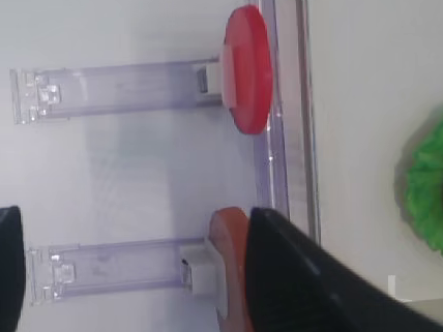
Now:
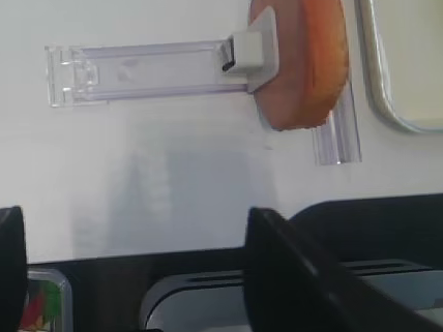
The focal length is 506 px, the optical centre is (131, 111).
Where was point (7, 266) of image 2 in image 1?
on the gripper
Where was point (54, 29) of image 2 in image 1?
[34, 233]
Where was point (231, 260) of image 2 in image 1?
out of view
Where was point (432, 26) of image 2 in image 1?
[376, 227]
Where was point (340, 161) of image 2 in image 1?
out of view
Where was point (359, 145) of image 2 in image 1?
out of view
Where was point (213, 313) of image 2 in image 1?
out of view
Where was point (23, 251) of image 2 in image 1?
on the gripper
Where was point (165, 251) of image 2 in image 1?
out of view
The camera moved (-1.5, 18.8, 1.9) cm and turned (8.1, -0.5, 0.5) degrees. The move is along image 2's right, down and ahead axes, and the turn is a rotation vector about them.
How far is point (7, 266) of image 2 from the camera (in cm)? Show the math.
In image 1: it moves with the camera, so can't triangulate
Depth by eye ≈ 10.4 cm
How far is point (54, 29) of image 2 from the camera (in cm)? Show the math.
In image 1: (34, 233)
Lens distortion: small
Without the rotation = (34, 233) rotated by (-8.1, 0.5, -0.5) degrees = (36, 313)
Shift in y = 313 - 29 = 284 px
Pixels from centre = 313 - 111 = 202 px
Depth = (focal length × move down - pixels from centre × move ahead) / shift = (506 × 18.8 - 202 × 1.9) / 284 = (9512.8 - 383.8) / 284 = 9129 / 284 = 32.1 cm
